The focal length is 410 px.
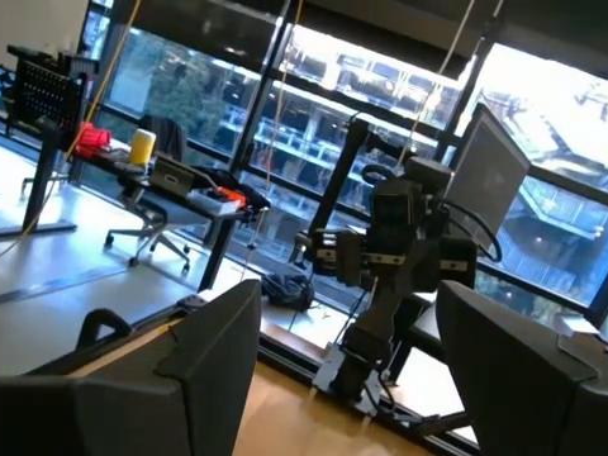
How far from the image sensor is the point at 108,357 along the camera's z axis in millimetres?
637

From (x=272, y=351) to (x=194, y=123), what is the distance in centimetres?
346.0

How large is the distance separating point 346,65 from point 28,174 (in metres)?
3.16

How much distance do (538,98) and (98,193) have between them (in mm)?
4074

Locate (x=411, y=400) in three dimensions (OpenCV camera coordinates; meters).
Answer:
(0.220, 0.356, 0.832)

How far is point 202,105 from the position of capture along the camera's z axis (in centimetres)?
385.9

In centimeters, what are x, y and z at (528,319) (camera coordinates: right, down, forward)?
(4.3, 1.8, 7.7)

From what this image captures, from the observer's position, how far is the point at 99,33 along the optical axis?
3.75 m

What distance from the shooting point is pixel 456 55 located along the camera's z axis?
10.397 feet

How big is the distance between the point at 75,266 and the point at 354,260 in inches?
113.21

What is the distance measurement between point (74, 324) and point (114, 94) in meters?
2.72

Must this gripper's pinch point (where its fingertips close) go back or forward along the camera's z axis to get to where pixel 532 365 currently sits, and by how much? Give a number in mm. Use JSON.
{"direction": "back", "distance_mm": 45}

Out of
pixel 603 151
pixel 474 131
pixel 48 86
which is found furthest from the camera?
pixel 603 151

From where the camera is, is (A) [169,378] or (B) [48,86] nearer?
(A) [169,378]

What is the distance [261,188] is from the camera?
3.81 metres

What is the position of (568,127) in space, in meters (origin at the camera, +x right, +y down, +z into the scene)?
(2.054, -0.784, 3.135)

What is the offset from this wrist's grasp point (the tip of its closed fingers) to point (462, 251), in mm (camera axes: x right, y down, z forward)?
(168, 6, 350)

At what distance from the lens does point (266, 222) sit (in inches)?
148.74

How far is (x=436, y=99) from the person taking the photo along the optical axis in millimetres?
3326

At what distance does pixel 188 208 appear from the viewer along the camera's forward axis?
2190 millimetres

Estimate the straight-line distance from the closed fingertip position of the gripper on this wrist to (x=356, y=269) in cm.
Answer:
39.2

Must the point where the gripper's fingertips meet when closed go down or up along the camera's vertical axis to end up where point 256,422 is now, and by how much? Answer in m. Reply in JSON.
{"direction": "down", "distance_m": 0.281}

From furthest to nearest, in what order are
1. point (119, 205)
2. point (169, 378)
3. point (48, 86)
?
point (119, 205) → point (48, 86) → point (169, 378)

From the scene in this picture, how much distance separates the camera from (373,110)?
3.47m

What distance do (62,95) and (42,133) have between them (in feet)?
0.82

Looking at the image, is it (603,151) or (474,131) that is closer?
(474,131)

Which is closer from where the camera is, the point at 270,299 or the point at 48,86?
the point at 48,86
